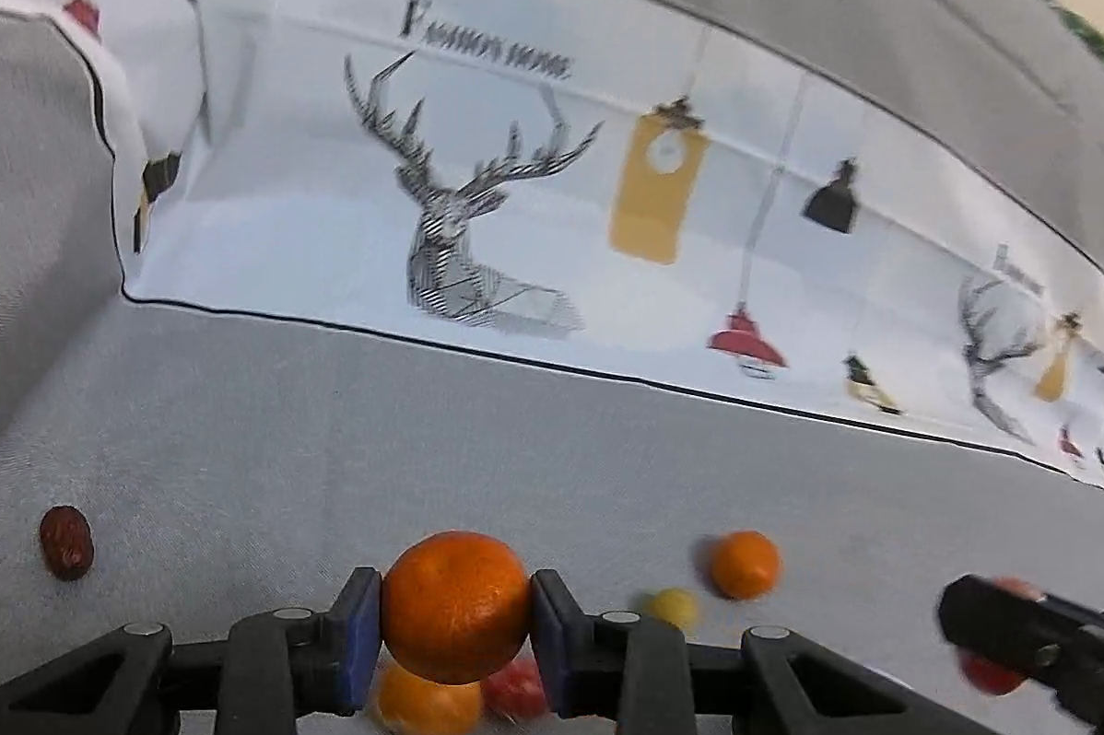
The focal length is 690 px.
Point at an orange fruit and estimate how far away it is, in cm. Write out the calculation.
Location: (457, 600)
Edge pixels: (455, 531), (455, 683)
Size in the image = 683 − 531 = 152 px
Physical size ≈ 3.3 cm
Depth = focal length × physical size / size in the image = 690 × 3.3 / 152 = 15.0 cm
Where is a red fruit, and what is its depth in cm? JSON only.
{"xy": [513, 692], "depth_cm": 26.1}
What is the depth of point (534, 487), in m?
0.368
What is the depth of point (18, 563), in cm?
24.5
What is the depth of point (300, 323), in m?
0.399
